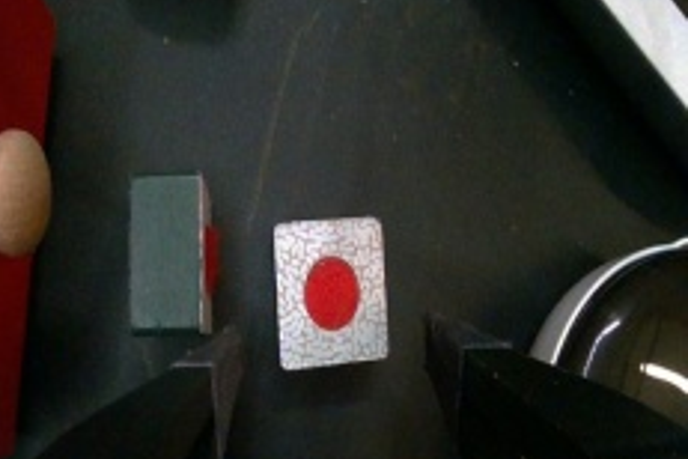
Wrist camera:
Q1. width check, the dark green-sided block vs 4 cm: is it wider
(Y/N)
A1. N

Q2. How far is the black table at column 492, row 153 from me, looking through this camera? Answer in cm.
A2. 19.0 cm

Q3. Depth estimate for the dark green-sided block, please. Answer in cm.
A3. 14.3 cm

